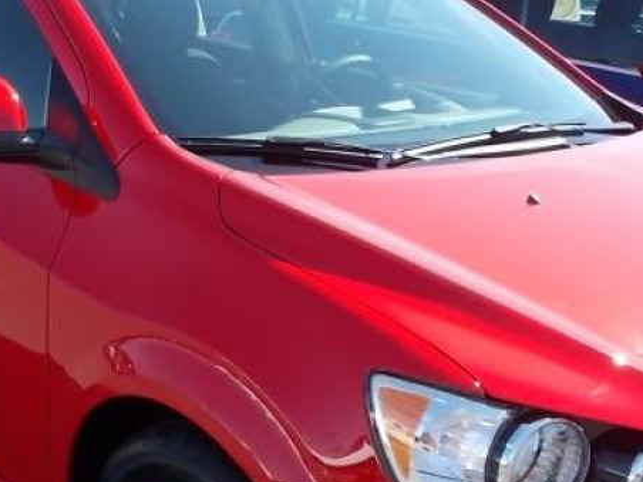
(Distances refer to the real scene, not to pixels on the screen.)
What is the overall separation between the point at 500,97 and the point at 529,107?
3.3 inches

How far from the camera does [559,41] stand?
18.0 feet

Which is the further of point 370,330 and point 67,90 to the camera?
point 67,90

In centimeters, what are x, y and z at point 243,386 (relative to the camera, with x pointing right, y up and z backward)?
(-14, -25, -209)

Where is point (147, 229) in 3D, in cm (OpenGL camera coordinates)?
(-34, 2, -237)

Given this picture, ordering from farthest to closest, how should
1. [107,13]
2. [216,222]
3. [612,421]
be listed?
[107,13] → [216,222] → [612,421]

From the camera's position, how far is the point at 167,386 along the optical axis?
221 centimetres

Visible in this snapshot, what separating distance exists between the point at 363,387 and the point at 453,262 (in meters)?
0.34

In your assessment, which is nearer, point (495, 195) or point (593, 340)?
point (593, 340)

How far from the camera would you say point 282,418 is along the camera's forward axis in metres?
2.02

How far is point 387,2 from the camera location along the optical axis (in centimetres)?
345

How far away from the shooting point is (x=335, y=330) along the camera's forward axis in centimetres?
201

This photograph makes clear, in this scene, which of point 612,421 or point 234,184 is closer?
point 612,421

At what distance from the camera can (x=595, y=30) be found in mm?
5384

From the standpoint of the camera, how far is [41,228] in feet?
8.47

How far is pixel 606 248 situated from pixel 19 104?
4.09 ft

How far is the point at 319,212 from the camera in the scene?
225 cm

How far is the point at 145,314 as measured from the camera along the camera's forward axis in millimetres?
2287

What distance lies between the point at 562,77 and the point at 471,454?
1837 millimetres

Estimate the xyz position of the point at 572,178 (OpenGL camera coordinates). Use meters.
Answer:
(0.56, 0.14, -2.69)

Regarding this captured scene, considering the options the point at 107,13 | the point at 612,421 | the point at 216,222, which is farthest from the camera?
the point at 107,13

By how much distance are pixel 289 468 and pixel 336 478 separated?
9 centimetres

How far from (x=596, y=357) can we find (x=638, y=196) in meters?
0.76
